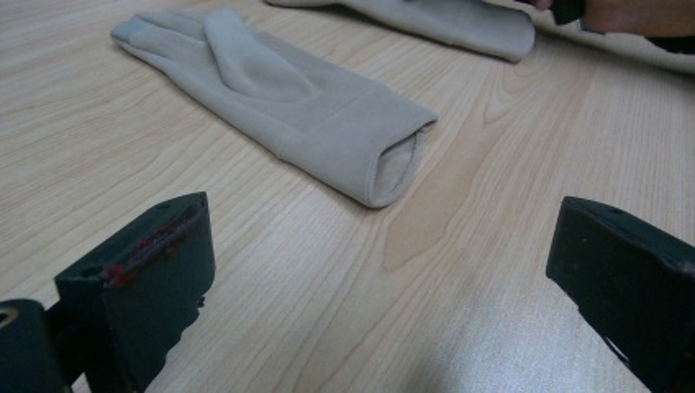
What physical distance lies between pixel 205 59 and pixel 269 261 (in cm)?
17.1

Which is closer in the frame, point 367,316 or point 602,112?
point 367,316

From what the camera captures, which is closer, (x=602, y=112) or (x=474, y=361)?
(x=474, y=361)

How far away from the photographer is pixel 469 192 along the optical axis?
0.181m

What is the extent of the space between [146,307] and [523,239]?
15.3 cm

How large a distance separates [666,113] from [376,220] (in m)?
0.233

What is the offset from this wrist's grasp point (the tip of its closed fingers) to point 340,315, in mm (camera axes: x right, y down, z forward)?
(-12, 37, 19)

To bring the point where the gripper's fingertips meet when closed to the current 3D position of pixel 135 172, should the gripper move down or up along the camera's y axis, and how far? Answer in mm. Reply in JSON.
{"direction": "up", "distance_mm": 19}

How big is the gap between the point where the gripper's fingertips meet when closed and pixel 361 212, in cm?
5.4

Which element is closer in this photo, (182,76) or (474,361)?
(474,361)

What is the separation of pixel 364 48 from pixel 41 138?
218 mm

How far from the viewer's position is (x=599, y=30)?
28.3 cm

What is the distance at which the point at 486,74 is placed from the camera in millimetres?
265

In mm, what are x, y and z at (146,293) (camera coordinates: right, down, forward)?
(-36, 17, 63)

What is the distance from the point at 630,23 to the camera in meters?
0.270

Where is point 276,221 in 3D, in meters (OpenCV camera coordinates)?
(-0.032, 0.011, 0.160)

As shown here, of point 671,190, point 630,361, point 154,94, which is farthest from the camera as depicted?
point 154,94

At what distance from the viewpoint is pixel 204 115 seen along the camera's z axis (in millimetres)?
210

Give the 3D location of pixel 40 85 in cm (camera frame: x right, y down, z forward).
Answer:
(-19.1, -6.9, 22.0)

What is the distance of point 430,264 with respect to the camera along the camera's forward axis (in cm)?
15.0

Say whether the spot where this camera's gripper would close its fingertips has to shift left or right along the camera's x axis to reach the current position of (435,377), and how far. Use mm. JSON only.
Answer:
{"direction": "right", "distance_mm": 20}

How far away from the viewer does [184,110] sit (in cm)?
21.2

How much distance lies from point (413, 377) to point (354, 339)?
0.076 ft

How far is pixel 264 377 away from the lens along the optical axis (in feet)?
0.381

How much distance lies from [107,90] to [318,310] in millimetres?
197

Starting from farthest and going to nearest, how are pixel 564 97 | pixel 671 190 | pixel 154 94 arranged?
pixel 564 97
pixel 154 94
pixel 671 190

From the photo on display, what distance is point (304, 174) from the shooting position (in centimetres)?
18.3
